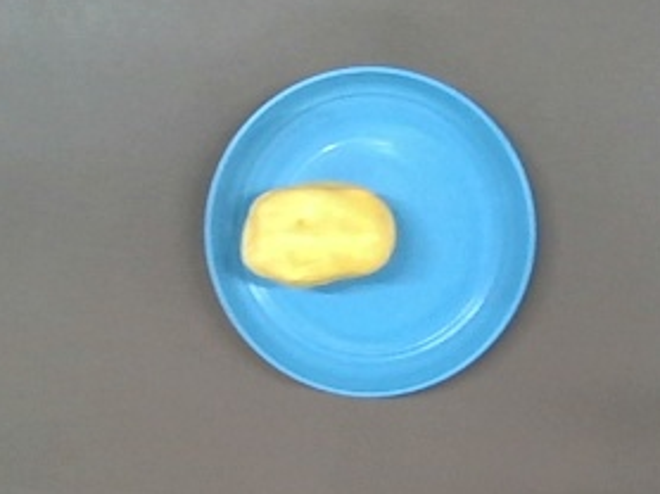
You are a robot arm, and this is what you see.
If the potato were tagged 'small' and the plate at column 390, row 131 tagged 'large', would the tags be wrong? Answer: no
If the potato and the plate at column 390, row 131 were each laid flat in a case, which would need the shorter case, the potato or the plate at column 390, row 131? Answer: the potato
